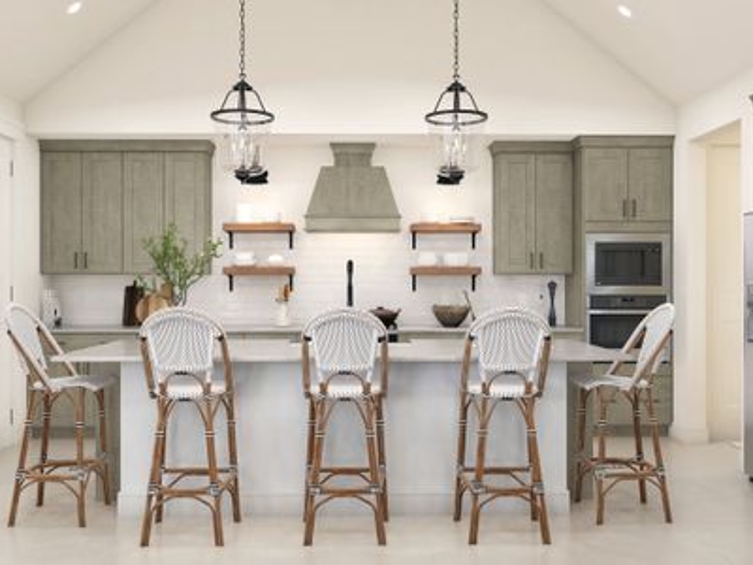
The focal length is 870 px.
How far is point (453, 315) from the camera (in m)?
7.430
